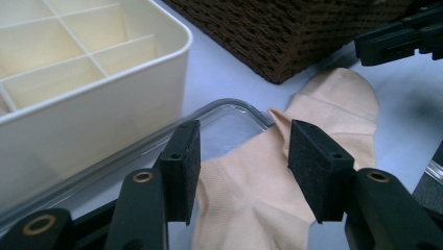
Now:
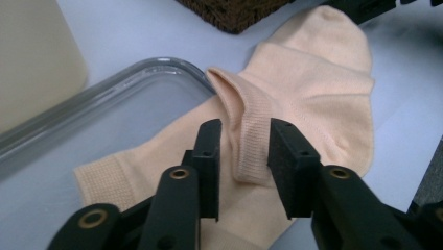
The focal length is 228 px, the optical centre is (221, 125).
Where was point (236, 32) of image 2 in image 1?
[279, 83]
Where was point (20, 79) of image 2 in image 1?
[161, 109]
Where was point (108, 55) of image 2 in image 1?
[193, 94]
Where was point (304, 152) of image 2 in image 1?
on the gripper
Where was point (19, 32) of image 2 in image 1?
[174, 84]
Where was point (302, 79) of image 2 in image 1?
[328, 122]
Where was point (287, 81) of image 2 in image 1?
[318, 122]
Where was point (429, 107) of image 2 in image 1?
[417, 148]
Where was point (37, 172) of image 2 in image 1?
hidden
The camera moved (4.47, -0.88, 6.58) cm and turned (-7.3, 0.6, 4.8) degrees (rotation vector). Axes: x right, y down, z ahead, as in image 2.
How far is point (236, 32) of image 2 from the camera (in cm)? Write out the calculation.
Same point in image 1: (279, 83)
Lens distortion: small
With the camera's turn undone = (279, 83) rotated by (7.3, -0.6, -4.8) degrees = (273, 47)
Disparity in x = 273 - 236 = 37 px
Pixels from centre = 273 - 221 = 52 px
Depth = (focal length * move right - pixels from centre * move ahead) / disparity = (228 * 4.47 - 52 * 6.58) / 37 = (1019.16 - 342.16) / 37 = 677 / 37 = 18.3 cm
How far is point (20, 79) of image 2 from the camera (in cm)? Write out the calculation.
Same point in image 1: (161, 109)
Lens distortion: small
With the camera's turn undone = (161, 109) rotated by (7.3, -0.6, -4.8) degrees = (155, 85)
Disparity in x = 155 - 20 = 135 px
Pixels from centre = 155 - 221 = -66 px
Depth = (focal length * move right - pixels from centre * move ahead) / disparity = (228 * 4.47 - (-66) * 6.58) / 135 = (1019.16 - (-434.28)) / 135 = 1453.44 / 135 = 10.8 cm
